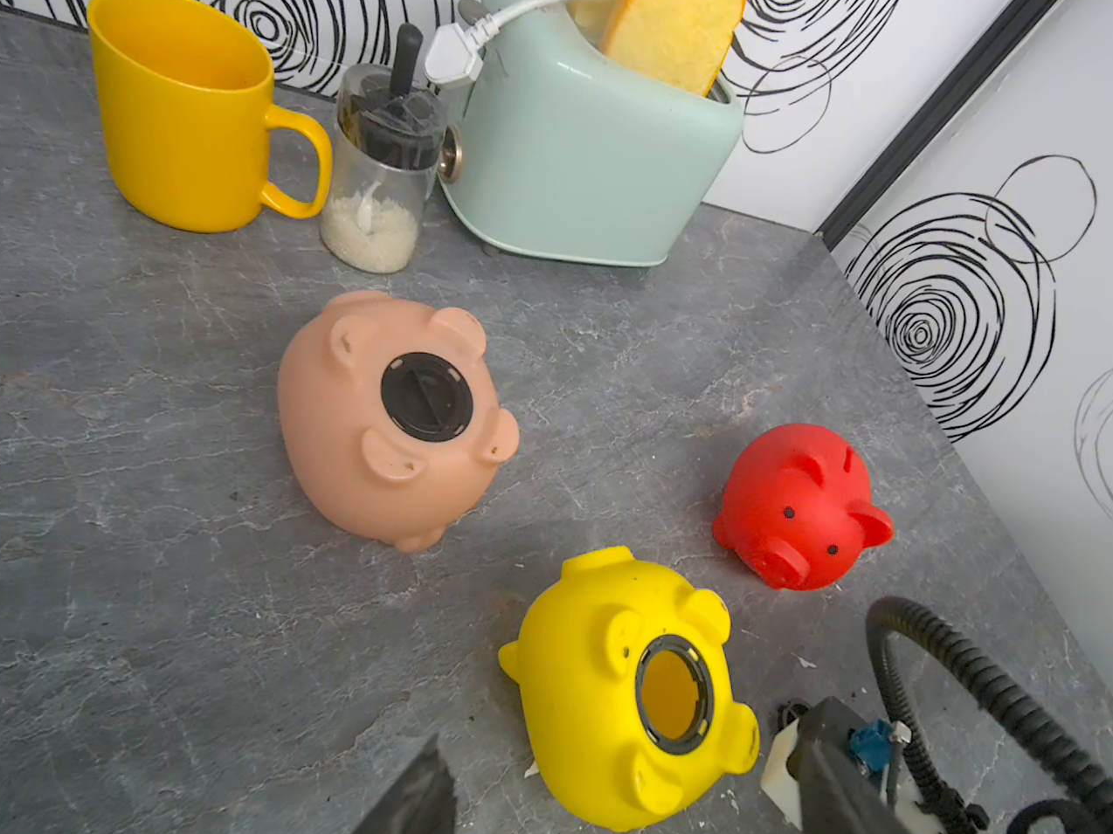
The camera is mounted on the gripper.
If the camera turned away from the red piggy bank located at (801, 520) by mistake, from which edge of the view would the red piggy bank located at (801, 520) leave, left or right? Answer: right
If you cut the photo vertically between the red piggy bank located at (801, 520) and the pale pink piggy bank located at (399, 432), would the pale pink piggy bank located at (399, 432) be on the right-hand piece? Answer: no
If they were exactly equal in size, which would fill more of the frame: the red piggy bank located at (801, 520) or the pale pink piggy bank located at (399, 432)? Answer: the pale pink piggy bank
